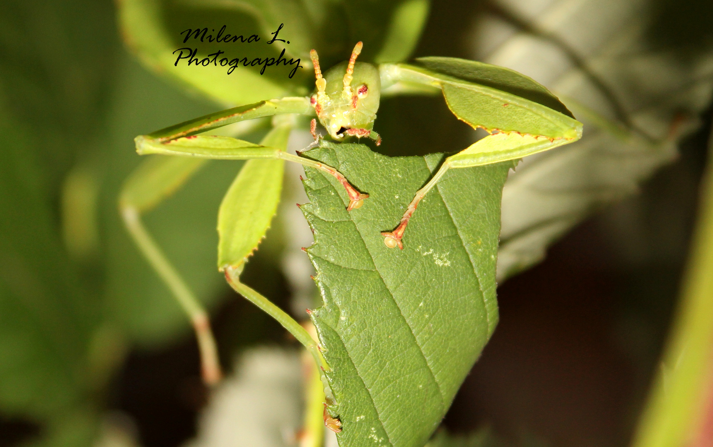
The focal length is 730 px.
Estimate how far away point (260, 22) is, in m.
0.072
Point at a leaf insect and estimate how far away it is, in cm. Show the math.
Position in the image: (340, 124)
Edge pixels: (130, 231), (540, 85)
Span in pixels = sqrt((540 - 130)**2 + (231 - 85)**2) = 435 px
Physical span ~ 3.8 cm
Depth = focal length * physical span / span in pixels = 730 * 3.8 / 435 = 6.4 cm
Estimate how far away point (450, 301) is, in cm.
5.5
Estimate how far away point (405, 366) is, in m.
0.054
